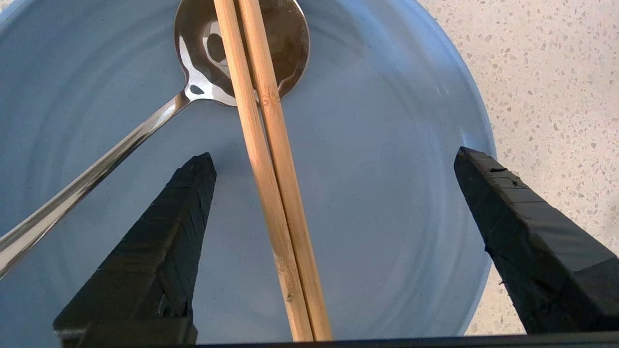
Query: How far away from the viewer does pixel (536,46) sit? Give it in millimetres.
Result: about 180 mm
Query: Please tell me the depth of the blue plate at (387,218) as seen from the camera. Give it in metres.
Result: about 0.154 m
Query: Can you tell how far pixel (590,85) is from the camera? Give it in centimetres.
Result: about 19.3 cm
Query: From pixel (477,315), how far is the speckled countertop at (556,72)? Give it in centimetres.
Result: about 15.1 cm
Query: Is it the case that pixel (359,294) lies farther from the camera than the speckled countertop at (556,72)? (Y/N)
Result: N
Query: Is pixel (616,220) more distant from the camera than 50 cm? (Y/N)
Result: N
